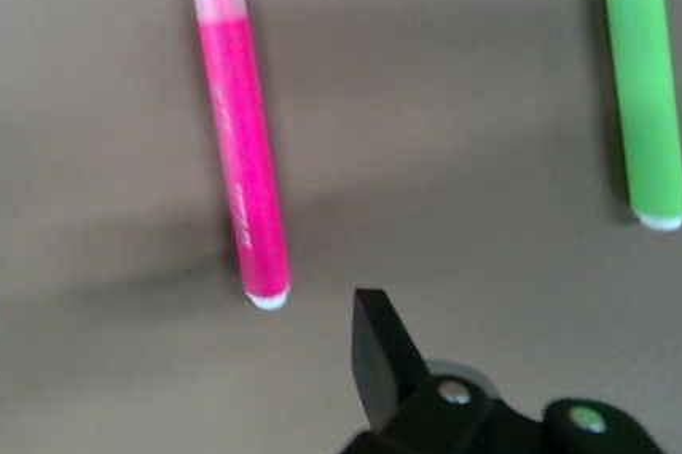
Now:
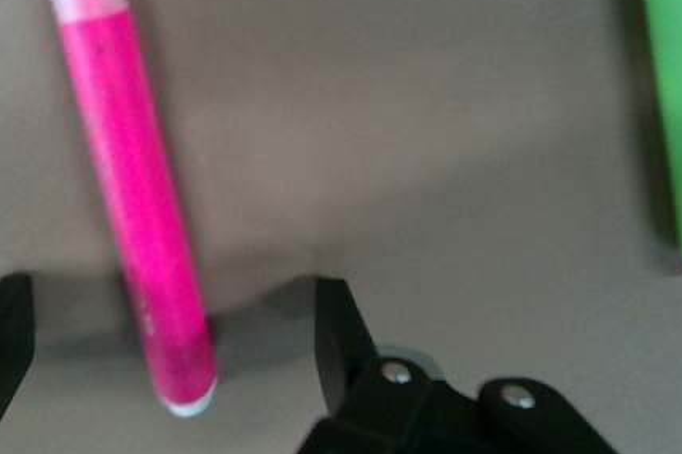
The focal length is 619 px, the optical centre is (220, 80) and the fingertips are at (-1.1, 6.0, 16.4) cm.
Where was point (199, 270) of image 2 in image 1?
[283, 206]
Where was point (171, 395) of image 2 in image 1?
[258, 292]
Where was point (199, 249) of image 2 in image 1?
[284, 190]
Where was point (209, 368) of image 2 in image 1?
[285, 276]
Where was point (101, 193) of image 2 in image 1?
[218, 144]
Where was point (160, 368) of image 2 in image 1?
[251, 272]
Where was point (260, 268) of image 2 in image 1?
[326, 207]
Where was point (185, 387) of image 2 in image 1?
[268, 287]
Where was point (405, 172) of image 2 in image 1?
[434, 143]
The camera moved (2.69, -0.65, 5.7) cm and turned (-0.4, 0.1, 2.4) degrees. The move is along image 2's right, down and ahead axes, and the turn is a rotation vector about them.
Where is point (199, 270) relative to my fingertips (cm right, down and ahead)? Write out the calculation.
In image 1: (283, 206)
Lens distortion: small
Without the rotation = (283, 206) rotated by (0.4, -0.1, -2.4) degrees = (287, 199)
Shift in x = 287 - 199 = 88 px
Pixels from centre = 287 - 220 = 67 px
Depth = (focal length · move right - pixels from centre · move ahead) / shift = (619 · 2.69 - 67 · 5.7) / 88 = (1665.11 - 381.9) / 88 = 1283.21 / 88 = 14.6 cm
Right of the camera = (x - centre x) · depth / focal length = (199 - 220) · 14.6 / 619 = -0.5 cm
Down from the camera = (y - centre y) · depth / focal length = (270 - 80) · 14.6 / 619 = 4.5 cm
Offset = (right, down, depth) - fingertips = (-0.5, 4.5, 14.6) - (-1.1, 6.0, 16.4) = (0.6, -1.5, -1.8) cm
Between the fingers? maybe
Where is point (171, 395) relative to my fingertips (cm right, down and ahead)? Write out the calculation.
In image 1: (258, 292)
Lens distortion: small
Without the rotation = (258, 292) rotated by (0.4, -0.1, -2.4) degrees = (266, 285)
Shift in y = 285 - 395 = -110 px
Pixels from centre = 285 - 80 = 205 px
Depth = (focal length · move down - pixels from centre · move ahead) / shift = (619 · (-0.65) - 205 · 5.7) / (-110) = (-402.35 - 1168.5) / (-110) = -1570.85 / (-110) = 14.3 cm
Right of the camera = (x - centre x) · depth / focal length = (171 - 220) · 14.3 / 619 = -1.1 cm
Down from the camera = (y - centre y) · depth / focal length = (395 - 80) · 14.3 / 619 = 7.3 cm
Offset = (right, down, depth) - fingertips = (-1.1, 7.3, 14.3) - (-1.1, 6.0, 16.4) = (0.0, 1.3, -2.1) cm
Between the fingers? maybe
